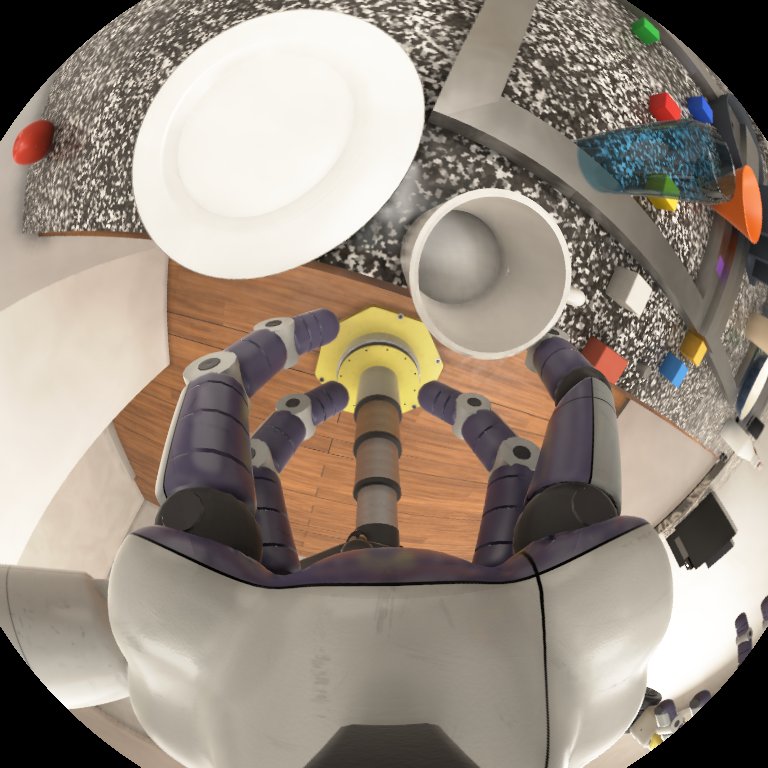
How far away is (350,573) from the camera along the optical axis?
1.41 inches

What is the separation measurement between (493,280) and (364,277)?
11.9 cm

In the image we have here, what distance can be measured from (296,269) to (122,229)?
0.946m

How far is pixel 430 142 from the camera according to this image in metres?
0.148

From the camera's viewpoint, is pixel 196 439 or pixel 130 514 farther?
pixel 130 514

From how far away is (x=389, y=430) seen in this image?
81.4 cm

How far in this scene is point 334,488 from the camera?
181.1 cm

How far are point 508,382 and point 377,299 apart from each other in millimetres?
807

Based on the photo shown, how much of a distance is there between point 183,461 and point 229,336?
4.475ft

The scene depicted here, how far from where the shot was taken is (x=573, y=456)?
6.2 centimetres

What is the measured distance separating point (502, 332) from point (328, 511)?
2168 millimetres

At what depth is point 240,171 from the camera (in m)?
0.150

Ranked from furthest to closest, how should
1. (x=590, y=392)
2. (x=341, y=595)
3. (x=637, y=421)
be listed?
(x=637, y=421) → (x=590, y=392) → (x=341, y=595)

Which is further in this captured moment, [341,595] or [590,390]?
[590,390]

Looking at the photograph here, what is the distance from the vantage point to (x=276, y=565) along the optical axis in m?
0.089

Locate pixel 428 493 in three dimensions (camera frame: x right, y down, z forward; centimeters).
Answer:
(32.2, 79.1, 185.4)

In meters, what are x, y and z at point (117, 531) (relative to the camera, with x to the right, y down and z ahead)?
(-2.819, 1.560, 1.588)

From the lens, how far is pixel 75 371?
54.1cm

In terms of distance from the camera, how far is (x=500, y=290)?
0.190 metres

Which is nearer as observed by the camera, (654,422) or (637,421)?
(654,422)

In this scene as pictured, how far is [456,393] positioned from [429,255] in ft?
0.354

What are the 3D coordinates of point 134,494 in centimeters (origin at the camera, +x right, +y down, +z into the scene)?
(-280.5, 124.2, 198.3)

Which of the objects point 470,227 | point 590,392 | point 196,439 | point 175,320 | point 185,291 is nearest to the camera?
point 196,439
